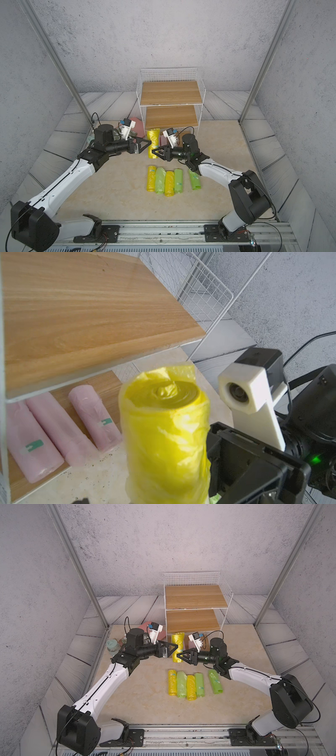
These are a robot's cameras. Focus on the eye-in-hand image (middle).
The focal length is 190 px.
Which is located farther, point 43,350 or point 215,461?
point 215,461

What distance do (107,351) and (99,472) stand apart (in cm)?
25.6

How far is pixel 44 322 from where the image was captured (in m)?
0.167

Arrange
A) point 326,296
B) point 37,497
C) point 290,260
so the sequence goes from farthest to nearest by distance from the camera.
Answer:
point 290,260, point 326,296, point 37,497

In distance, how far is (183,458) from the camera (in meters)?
0.096

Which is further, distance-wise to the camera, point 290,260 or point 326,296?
point 290,260

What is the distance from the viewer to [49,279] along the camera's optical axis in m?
0.206

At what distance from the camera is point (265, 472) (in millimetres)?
138

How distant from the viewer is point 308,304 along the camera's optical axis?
0.572 m

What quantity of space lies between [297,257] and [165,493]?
27.90 inches

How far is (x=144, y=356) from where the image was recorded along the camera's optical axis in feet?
0.742

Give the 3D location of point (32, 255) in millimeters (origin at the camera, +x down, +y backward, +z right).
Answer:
(-119, -217, -142)

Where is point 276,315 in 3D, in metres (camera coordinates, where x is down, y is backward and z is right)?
(-0.185, -0.626, 0.348)

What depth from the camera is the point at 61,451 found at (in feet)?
0.958

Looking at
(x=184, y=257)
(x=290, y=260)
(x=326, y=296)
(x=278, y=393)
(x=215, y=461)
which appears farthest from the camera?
(x=184, y=257)

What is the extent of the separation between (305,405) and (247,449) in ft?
0.292

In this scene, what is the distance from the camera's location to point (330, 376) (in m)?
0.178

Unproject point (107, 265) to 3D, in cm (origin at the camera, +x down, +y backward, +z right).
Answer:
(-15.0, -29.4, -8.7)

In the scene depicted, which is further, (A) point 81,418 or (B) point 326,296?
(B) point 326,296

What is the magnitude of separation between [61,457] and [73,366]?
199mm

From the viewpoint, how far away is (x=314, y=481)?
0.213 m

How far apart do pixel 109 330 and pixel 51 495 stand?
263 millimetres
